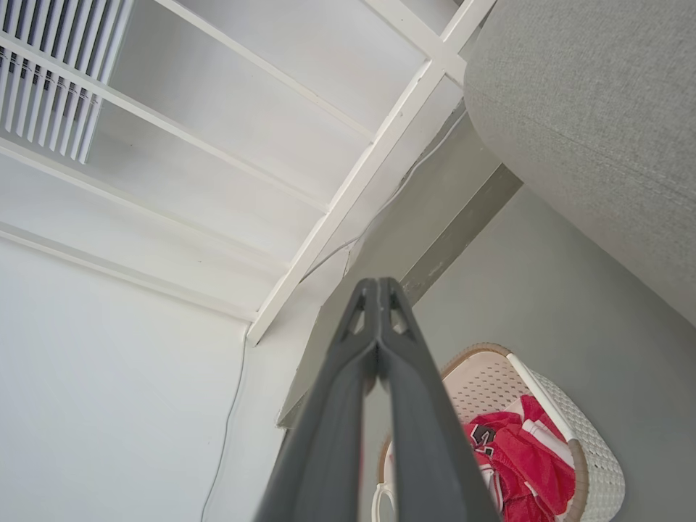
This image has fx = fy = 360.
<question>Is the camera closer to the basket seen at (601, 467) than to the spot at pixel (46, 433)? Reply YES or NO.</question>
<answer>YES</answer>
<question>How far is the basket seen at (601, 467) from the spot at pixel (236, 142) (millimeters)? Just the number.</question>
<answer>989</answer>
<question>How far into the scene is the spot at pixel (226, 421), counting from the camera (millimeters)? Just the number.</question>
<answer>980</answer>
